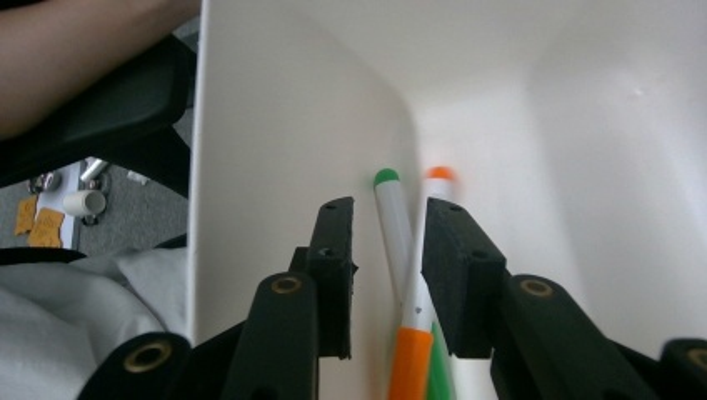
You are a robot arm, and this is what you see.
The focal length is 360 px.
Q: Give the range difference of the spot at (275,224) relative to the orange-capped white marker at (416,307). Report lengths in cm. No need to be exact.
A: -7 cm
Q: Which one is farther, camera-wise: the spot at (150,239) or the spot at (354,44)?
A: The spot at (150,239)
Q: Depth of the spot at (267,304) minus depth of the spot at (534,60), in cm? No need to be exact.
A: -13 cm
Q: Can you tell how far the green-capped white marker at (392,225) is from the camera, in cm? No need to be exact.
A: 20 cm
